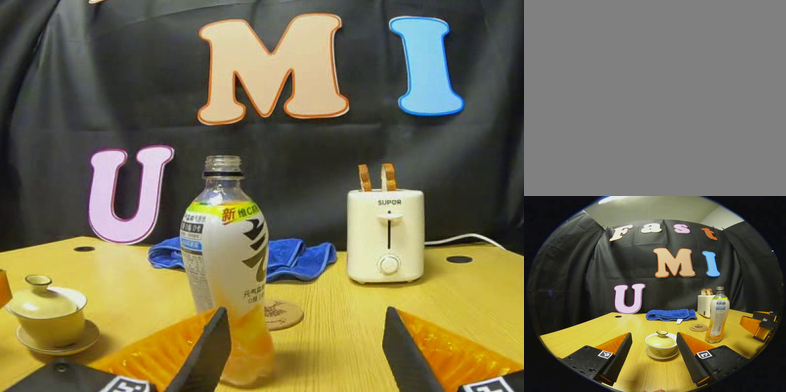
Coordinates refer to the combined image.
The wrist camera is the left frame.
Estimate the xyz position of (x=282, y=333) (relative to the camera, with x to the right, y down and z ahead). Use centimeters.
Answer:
(1.6, 16.9, 30.5)

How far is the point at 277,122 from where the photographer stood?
68.4 cm

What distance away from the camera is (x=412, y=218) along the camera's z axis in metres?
0.40

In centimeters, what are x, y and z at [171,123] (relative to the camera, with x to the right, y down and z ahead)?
(-23.5, -20.5, 74.9)

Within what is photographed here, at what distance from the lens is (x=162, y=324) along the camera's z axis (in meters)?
0.32

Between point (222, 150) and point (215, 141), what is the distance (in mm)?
31

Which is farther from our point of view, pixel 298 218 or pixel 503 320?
pixel 298 218

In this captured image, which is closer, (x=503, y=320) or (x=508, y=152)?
(x=503, y=320)

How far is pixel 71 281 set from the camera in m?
0.45

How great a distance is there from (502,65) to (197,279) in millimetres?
776

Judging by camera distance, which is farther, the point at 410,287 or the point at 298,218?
the point at 298,218

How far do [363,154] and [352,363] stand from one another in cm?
51.1

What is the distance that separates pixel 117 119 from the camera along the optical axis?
78.8 cm

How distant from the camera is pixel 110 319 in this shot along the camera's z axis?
32.3 centimetres

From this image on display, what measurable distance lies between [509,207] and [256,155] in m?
0.60

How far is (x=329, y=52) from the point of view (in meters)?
0.64

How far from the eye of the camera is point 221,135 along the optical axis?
2.375ft
